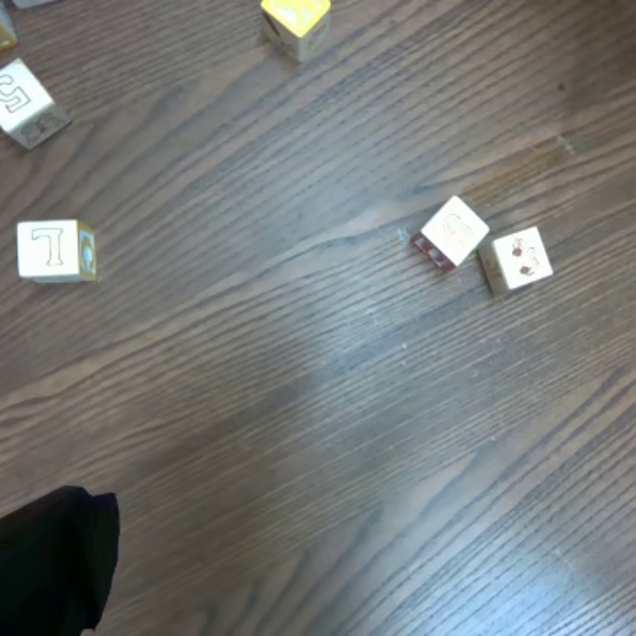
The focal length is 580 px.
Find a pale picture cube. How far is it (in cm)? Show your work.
Pixel: (55, 244)
Endpoints: (57, 221), (57, 281)
Span in the image = 281 - 221 = 60 px
True span ≈ 3.2 cm
Depth = focal length · true span / span in the image = 580 · 3.2 / 60 = 30.9 cm
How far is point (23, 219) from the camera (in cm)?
32.9
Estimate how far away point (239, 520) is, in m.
0.336
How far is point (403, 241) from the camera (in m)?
0.359
